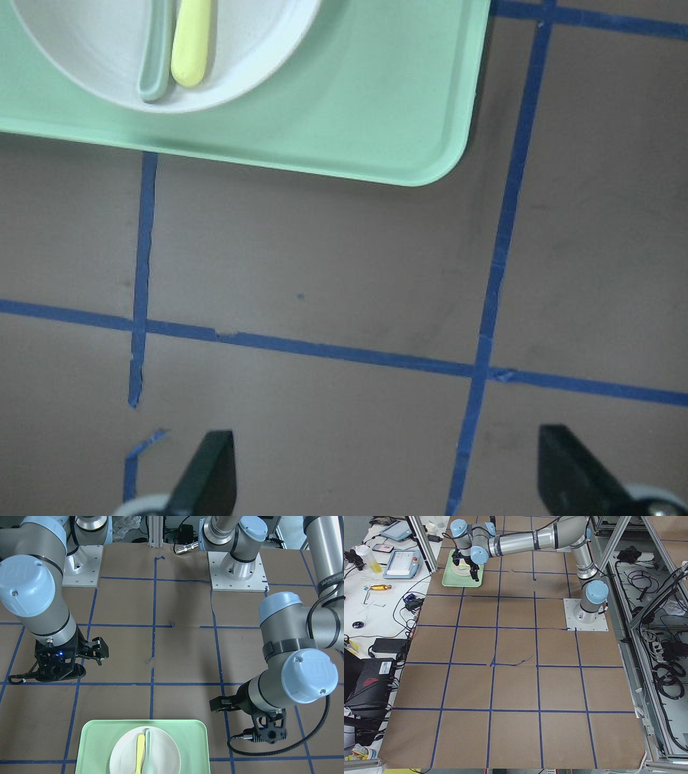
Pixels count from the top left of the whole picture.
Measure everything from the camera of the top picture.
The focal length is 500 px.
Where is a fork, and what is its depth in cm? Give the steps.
Location: (195, 44)
Edges: (173, 40), (210, 45)
Size in the image = √((210 − 173)² + (45 − 40)²) = 37 px
Physical size ≈ 2.2 cm
Distance = focal length × physical size ÷ size in the image = 500 × 2.2 ÷ 37 = 29.7 cm
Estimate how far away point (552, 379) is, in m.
0.35
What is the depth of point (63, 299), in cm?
35.4
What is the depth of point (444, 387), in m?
0.35
